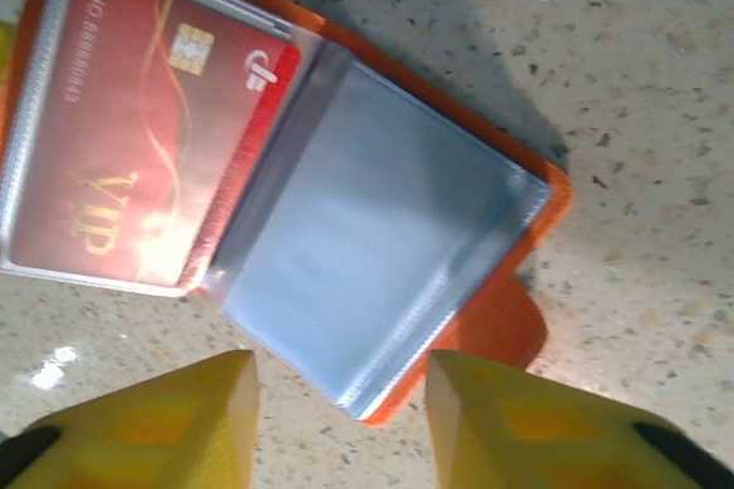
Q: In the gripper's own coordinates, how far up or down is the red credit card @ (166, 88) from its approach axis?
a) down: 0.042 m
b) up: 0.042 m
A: b) up: 0.042 m
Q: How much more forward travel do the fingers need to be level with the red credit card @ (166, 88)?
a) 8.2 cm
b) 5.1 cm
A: b) 5.1 cm
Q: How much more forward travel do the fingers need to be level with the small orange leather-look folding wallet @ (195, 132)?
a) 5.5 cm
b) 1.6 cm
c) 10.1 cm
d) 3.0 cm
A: a) 5.5 cm
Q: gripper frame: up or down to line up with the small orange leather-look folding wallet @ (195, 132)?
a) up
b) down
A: a) up
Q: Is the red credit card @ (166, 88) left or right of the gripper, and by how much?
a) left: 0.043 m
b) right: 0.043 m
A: a) left: 0.043 m
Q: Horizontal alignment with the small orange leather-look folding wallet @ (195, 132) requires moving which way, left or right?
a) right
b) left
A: b) left
